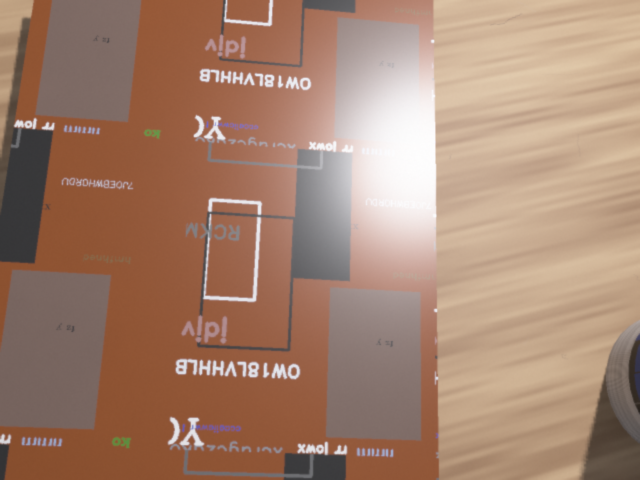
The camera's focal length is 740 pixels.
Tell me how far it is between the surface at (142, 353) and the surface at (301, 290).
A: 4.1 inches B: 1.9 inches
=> B: 1.9 inches
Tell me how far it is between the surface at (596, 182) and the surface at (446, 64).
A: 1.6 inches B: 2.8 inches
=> B: 2.8 inches
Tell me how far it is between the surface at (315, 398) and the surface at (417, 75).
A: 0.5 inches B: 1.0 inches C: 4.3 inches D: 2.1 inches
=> C: 4.3 inches
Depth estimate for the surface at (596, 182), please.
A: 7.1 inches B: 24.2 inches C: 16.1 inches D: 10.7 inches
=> D: 10.7 inches
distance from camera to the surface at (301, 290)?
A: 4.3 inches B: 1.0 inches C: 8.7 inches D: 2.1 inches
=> C: 8.7 inches
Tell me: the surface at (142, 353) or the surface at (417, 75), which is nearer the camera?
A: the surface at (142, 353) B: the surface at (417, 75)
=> A: the surface at (142, 353)
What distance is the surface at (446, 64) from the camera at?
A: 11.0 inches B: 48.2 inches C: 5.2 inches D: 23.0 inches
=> A: 11.0 inches
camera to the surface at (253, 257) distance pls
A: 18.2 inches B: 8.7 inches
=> B: 8.7 inches
